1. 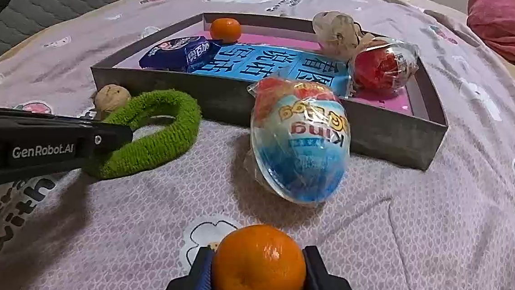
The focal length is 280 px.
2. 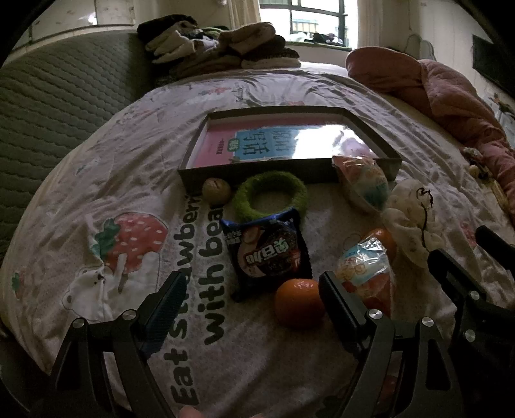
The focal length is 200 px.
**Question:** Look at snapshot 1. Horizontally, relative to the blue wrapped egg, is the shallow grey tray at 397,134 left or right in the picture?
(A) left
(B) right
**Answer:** B

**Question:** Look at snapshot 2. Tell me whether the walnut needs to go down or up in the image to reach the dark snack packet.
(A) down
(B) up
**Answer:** A

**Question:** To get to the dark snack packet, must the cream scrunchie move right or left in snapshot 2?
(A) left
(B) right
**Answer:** A

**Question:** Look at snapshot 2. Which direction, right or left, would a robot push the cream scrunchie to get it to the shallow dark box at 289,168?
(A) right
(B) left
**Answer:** B

